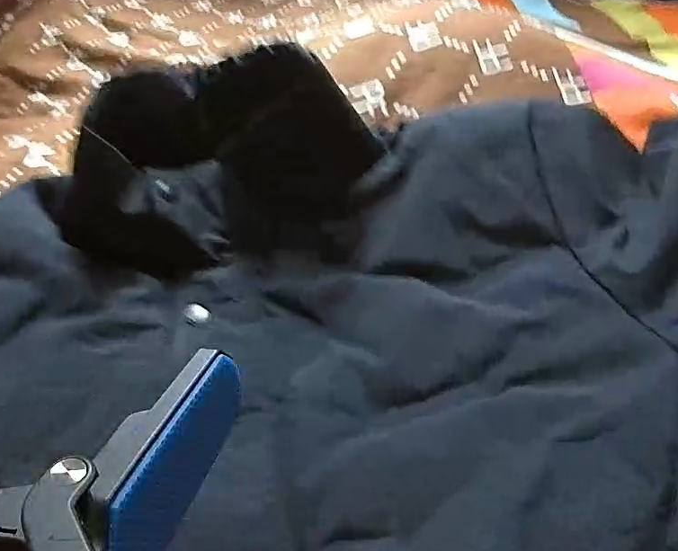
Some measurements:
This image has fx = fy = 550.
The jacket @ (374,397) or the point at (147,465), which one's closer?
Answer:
The point at (147,465), by the look of it.
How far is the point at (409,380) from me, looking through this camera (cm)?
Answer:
Maybe 27.4 centimetres.
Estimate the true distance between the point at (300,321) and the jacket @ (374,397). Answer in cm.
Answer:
Estimated: 7.0 centimetres.
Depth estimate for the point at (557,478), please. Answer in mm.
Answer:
Its depth is about 212 millimetres.
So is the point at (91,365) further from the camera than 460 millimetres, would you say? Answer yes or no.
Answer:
No.
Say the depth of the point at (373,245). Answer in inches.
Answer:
That's 13.0 inches.
